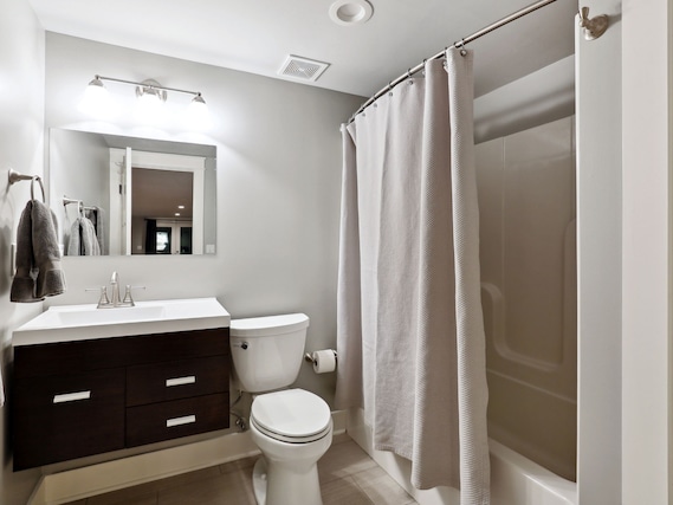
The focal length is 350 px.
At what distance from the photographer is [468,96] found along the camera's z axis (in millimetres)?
1355

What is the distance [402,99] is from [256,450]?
2.18m

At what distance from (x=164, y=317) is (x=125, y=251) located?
0.50m

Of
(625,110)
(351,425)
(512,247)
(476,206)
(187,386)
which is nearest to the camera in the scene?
(625,110)

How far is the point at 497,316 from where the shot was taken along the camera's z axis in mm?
2093

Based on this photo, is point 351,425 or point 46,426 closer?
point 46,426

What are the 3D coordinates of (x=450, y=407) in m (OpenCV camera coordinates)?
(0.47, 0.64, 1.45)

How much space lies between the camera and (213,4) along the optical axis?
158 cm

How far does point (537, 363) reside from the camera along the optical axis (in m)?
1.92

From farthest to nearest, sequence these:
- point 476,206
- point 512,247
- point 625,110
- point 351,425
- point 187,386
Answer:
point 351,425
point 512,247
point 187,386
point 476,206
point 625,110

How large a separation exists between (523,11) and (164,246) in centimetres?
198

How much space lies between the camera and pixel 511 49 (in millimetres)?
1870

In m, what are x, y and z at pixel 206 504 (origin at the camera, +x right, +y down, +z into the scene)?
(-0.65, 1.26, 1.75)

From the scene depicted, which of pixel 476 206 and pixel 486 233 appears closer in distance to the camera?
pixel 476 206

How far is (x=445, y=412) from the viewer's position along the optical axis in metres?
1.45

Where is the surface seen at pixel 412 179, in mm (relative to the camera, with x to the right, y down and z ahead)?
(346, -336, 1614)

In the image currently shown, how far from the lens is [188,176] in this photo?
2.08 metres

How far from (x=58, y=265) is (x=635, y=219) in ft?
6.36

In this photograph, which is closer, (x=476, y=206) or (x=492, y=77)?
(x=476, y=206)

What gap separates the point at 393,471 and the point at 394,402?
558mm

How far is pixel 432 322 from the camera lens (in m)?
1.43

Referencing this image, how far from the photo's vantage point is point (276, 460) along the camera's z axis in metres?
1.61

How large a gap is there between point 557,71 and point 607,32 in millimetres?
1173
